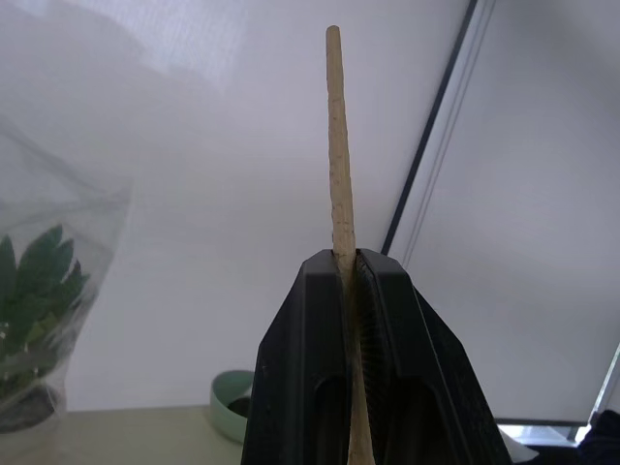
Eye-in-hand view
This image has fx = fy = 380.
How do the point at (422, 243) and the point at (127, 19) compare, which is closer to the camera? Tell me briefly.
It looks like the point at (127, 19) is nearer.

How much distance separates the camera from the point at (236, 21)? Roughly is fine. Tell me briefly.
18 in.

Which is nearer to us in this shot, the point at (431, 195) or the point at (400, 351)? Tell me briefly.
The point at (400, 351), by the look of it.

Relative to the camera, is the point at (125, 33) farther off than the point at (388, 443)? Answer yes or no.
yes

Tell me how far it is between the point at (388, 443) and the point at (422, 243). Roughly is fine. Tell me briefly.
Roughly 27 in.

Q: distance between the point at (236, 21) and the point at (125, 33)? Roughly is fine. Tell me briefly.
5 in

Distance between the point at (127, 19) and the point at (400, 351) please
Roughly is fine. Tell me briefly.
They're about 19 in apart.

